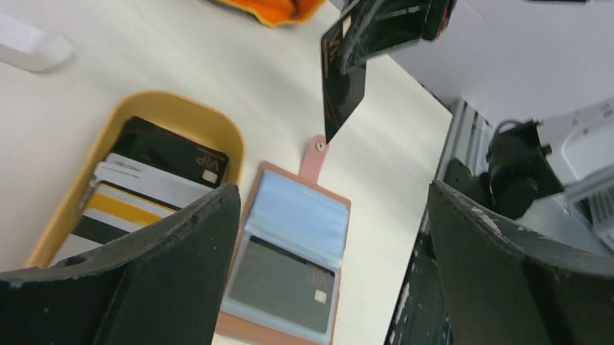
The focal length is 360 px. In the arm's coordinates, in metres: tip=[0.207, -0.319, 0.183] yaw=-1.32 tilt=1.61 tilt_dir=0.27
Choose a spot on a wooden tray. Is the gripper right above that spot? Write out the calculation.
Wooden tray: at (189, 118)
Going straight down, the gripper lands at: (209, 309)
Error right in the picture ≈ -0.058 m
Error up in the picture ≈ 0.138 m
Picture right, in the arm's axes = (cos(yaw), sin(yaw)) = (cos(-1.32), sin(-1.32)) = (0.248, -0.969)
Picture up, in the arm's axes = (-sin(yaw), cos(yaw)) = (0.969, 0.248)
Move = error right * picture right + error up * picture up = -0.058 * (0.248, -0.969) + 0.138 * (0.969, 0.248) = (0.119, 0.090) m
New position = tip + move = (0.207, -0.319) + (0.119, 0.090) = (0.326, -0.229) m
Length of the move = sqrt(0.119^2 + 0.090^2) = 0.149 m
Lined up (within 0.02 m)? 0.149 >= 0.02, so no
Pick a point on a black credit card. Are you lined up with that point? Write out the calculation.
Black credit card: at (154, 147)
Going straight down, the gripper lands at: (209, 309)
Error right in the picture ≈ -0.074 m
Error up in the picture ≈ 0.106 m
Picture right, in the arm's axes = (cos(yaw), sin(yaw)) = (cos(-1.32), sin(-1.32)) = (0.248, -0.969)
Picture up, in the arm's axes = (-sin(yaw), cos(yaw)) = (0.969, 0.248)
Move = error right * picture right + error up * picture up = -0.074 * (0.248, -0.969) + 0.106 * (0.969, 0.248) = (0.084, 0.098) m
New position = tip + move = (0.207, -0.319) + (0.084, 0.098) = (0.291, -0.221) m
Length of the move = sqrt(0.084^2 + 0.098^2) = 0.129 m
Lined up (within 0.02 m)? 0.129 >= 0.02, so no
